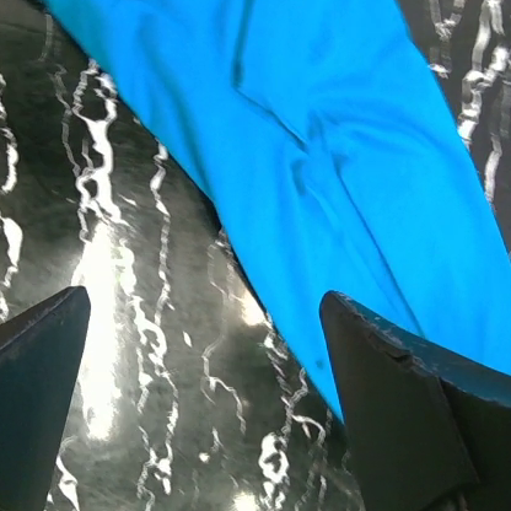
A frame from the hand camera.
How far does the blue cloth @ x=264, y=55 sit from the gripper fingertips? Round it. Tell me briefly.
I estimate 22 centimetres.
